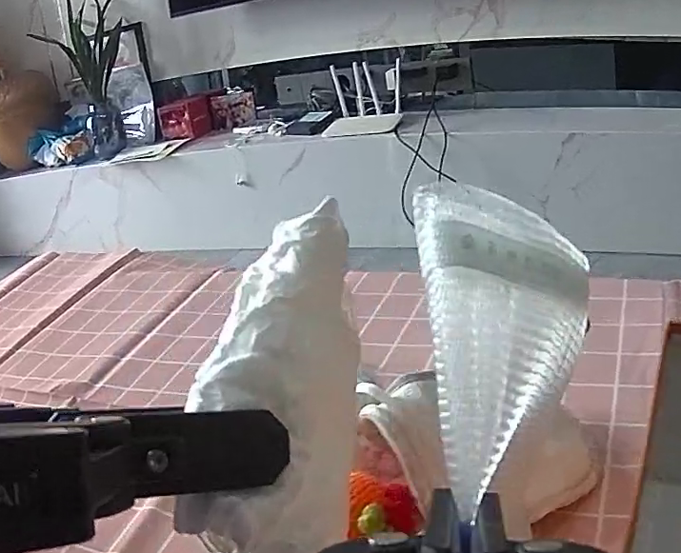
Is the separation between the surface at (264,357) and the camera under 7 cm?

No.

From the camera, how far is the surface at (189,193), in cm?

211.3 cm.

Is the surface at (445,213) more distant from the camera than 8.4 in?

No.

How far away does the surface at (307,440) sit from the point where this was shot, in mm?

163 mm.

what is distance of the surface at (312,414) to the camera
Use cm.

16.6 cm.

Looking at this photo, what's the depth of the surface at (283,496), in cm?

15.5 cm.

